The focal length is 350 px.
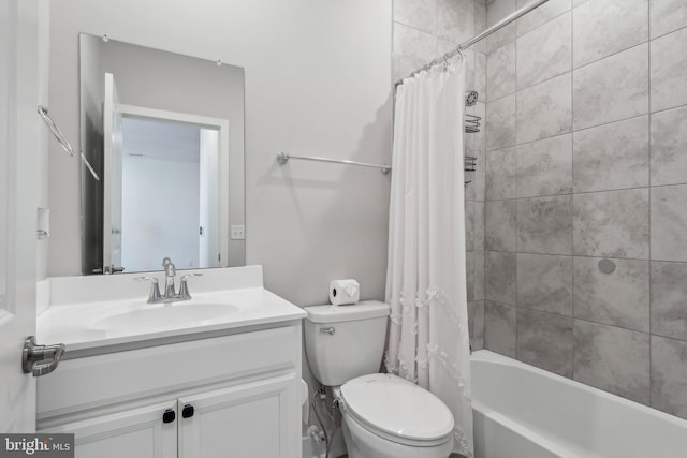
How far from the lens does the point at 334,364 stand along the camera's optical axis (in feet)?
5.38

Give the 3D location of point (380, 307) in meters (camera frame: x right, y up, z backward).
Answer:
(0.19, -0.39, -1.77)

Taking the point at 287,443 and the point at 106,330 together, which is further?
the point at 287,443

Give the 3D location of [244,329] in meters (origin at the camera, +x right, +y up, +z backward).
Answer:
(-0.32, -0.33, -1.13)

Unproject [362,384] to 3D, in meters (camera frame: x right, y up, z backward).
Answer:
(0.08, -0.70, -1.57)

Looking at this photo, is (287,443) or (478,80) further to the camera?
(478,80)

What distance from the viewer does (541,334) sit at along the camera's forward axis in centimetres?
201

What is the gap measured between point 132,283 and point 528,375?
2058 mm

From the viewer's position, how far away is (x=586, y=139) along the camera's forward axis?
180 cm

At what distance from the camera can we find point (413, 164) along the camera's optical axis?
1724mm

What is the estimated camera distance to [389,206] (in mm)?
2021

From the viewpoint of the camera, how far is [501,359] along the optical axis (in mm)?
2129

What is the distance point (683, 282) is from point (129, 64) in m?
2.45

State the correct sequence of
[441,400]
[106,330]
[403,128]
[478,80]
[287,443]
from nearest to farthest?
[106,330], [287,443], [441,400], [403,128], [478,80]

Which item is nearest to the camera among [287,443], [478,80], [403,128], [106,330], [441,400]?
[106,330]

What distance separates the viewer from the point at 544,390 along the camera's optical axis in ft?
6.18

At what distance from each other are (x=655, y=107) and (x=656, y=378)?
1195 millimetres

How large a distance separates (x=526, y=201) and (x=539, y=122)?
1.49 feet

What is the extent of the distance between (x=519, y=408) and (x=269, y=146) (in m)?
1.94

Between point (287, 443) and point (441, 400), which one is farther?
point (441, 400)

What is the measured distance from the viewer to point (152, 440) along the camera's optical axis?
99cm

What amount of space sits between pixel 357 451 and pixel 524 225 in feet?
5.02

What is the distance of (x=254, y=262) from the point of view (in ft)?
5.39
